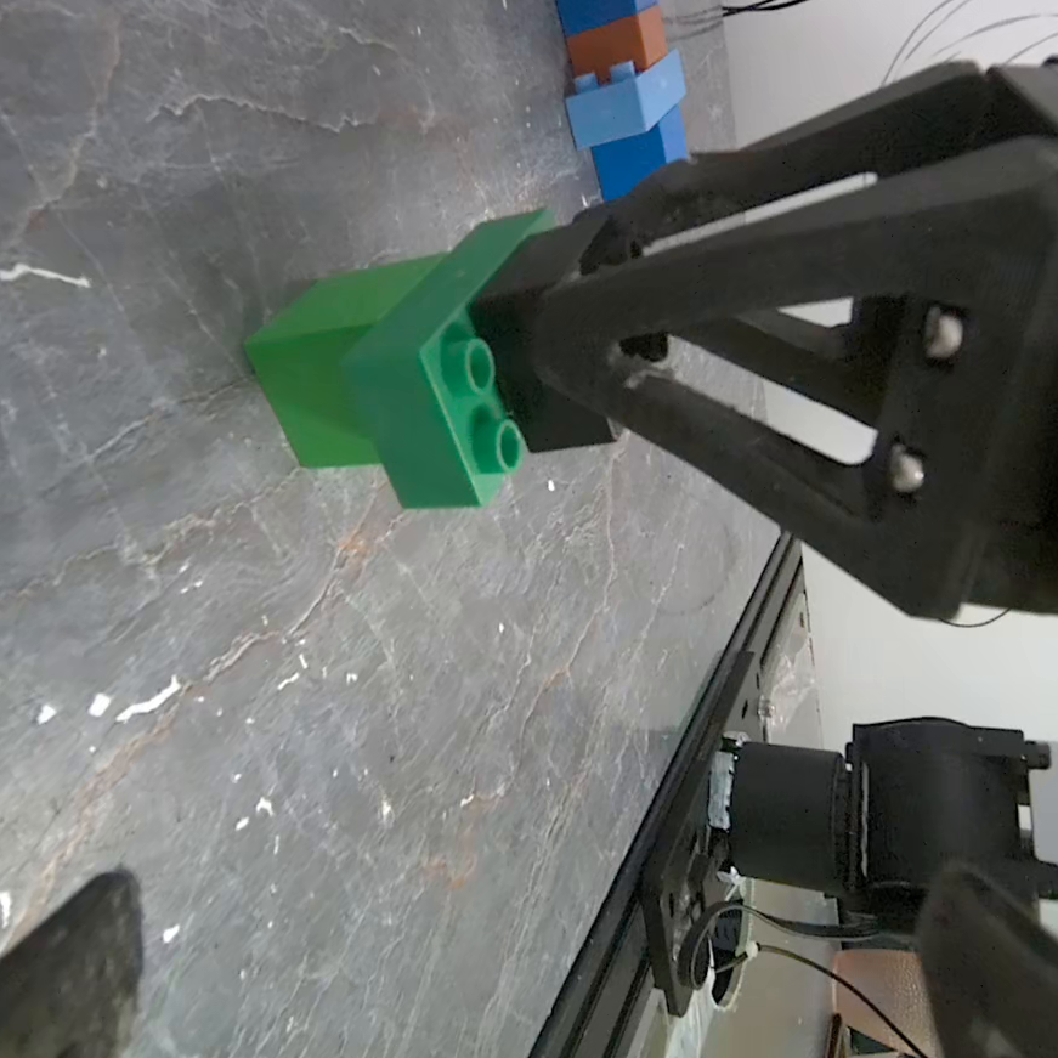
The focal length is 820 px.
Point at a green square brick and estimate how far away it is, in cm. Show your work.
Pixel: (416, 369)
Edges: (421, 507), (449, 254)
Apparent size = √((449 − 421)² + (507 − 254)²) = 255 px
Real size ≈ 4.8 cm
Depth = focal length × real size / apparent size = 820 × 4.8 / 255 = 15.4 cm
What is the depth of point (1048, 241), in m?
0.10
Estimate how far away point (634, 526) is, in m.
0.37
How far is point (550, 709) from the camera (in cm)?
29.1
